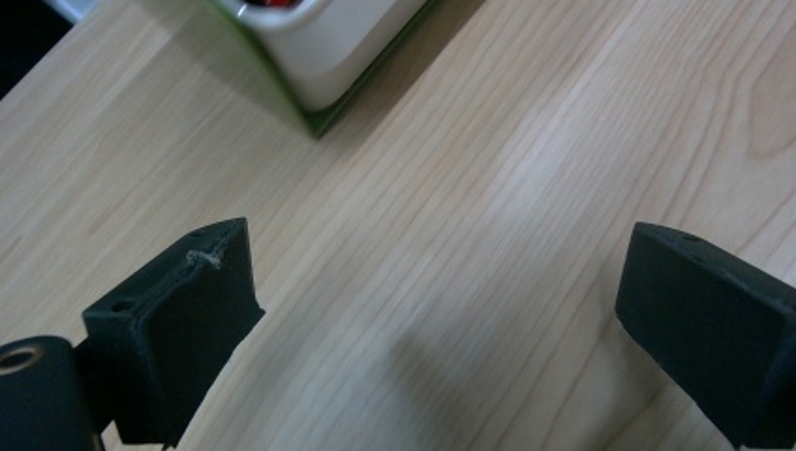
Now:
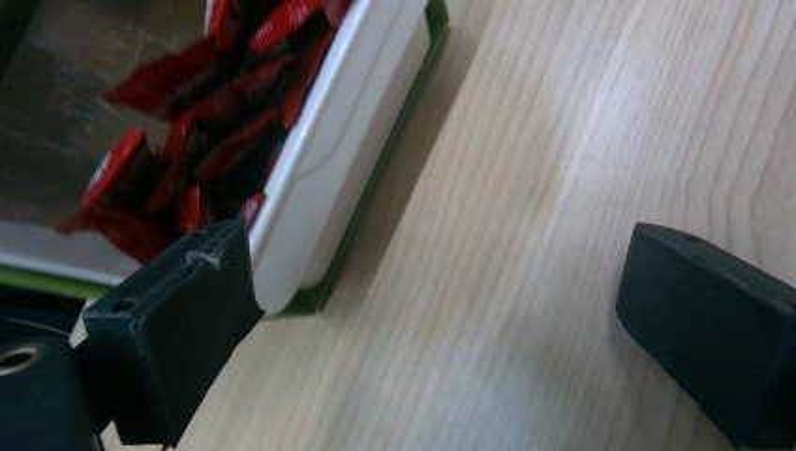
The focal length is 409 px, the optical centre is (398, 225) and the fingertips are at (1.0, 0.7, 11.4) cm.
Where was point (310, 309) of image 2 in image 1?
[313, 129]
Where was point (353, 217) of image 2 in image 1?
[378, 56]
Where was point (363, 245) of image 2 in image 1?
[380, 86]
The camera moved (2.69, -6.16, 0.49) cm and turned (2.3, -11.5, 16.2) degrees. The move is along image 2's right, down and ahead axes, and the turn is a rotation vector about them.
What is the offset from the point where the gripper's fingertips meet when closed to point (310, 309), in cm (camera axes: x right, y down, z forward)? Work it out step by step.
Same point in image 1: (313, 129)
Lens distortion: small
With the camera's turn undone = (313, 129) rotated by (-2.3, 11.5, -16.2) degrees = (375, 164)
Disparity in y = 164 − 309 = -145 px
Pixels from centre = 164 − 225 = -61 px
Depth = (focal length × move down − pixels from centre × move ahead) / disparity = (409 × (-6.16) − (-61) × 0.49) / (-145) = (-2519.44 − (-29.89)) / (-145) = -2489.55 / (-145) = 17.2 cm
Right of the camera = (x − centre x) × depth / focal length = (310 − 398) × 17.2 / 409 = -3.7 cm
Down from the camera = (y − centre y) × depth / focal length = (309 − 225) × 17.2 / 409 = 3.5 cm
From the fingertips = (right, down, depth) − fingertips = (-3.7, 3.5, 17.2) − (1.0, 0.7, 11.4) = (-4.7, 2.8, 5.8) cm
If I closed now, would that point be between the fingertips? no
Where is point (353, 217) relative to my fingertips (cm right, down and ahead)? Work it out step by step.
Same point in image 1: (378, 56)
Lens distortion: small
With the camera's turn undone = (378, 56) rotated by (-2.3, 11.5, -16.2) degrees = (415, 76)
Disparity in y = 76 − 217 = -141 px
Pixels from centre = 76 − 225 = -149 px
Depth = (focal length × move down − pixels from centre × move ahead) / disparity = (409 × (-6.16) − (-149) × 0.49) / (-141) = (-2519.44 − (-73.01)) / (-141) = -2446.43 / (-141) = 17.4 cm
Right of the camera = (x − centre x) × depth / focal length = (353 − 398) × 17.4 / 409 = -1.9 cm
Down from the camera = (y − centre y) × depth / focal length = (217 − 225) × 17.4 / 409 = -0.3 cm
From the fingertips = (right, down, depth) − fingertips = (-1.9, -0.3, 17.4) − (1.0, 0.7, 11.4) = (-2.9, -1.0, 6.0) cm
If I closed now, would that point be between the fingertips? no
